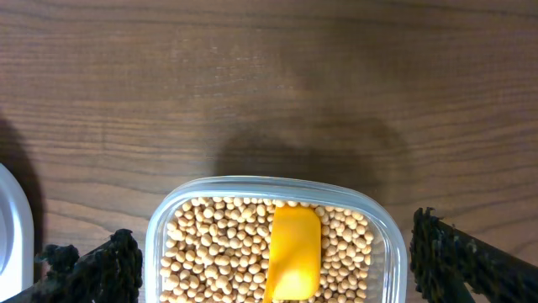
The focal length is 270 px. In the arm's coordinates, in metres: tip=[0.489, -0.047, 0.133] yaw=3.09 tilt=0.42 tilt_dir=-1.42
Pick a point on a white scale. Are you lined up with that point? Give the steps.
White scale: at (15, 214)
Going straight down, the gripper lands at: (278, 202)
Offset right in the image ≈ -0.239 m
Offset up in the image ≈ -0.025 m
Image right, in the arm's axes = (cos(yaw), sin(yaw)) = (cos(3.09), sin(3.09)) = (-0.999, 0.052)
Image up, in the arm's axes = (-sin(yaw), cos(yaw)) = (-0.052, -0.999)
Move = offset right · image right + offset up · image up = -0.239 · (-0.999, 0.052) + (-0.025) · (-0.052, -0.999) = (0.240, 0.013) m
Goal = tip + move = (0.489, -0.047) + (0.240, 0.013) = (0.729, -0.034) m
Distance to move = √(0.240² + 0.013²) = 0.240 m
Lined up (within 0.02 m)? 0.240 ≥ 0.02, so no
